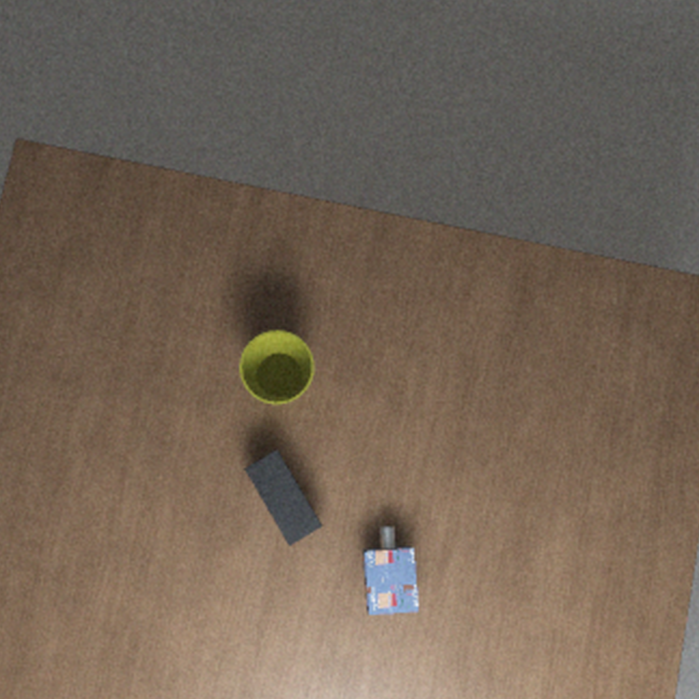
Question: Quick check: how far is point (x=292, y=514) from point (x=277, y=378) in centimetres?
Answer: 18.2

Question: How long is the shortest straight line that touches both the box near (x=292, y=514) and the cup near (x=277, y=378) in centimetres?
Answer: 5.8

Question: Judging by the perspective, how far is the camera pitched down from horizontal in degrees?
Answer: 80

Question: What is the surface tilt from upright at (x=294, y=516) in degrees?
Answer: 90

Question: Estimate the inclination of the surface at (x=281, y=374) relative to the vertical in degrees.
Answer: 90

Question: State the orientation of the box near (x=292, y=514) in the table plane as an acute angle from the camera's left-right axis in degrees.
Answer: 59

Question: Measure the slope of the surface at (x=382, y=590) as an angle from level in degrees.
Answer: 0

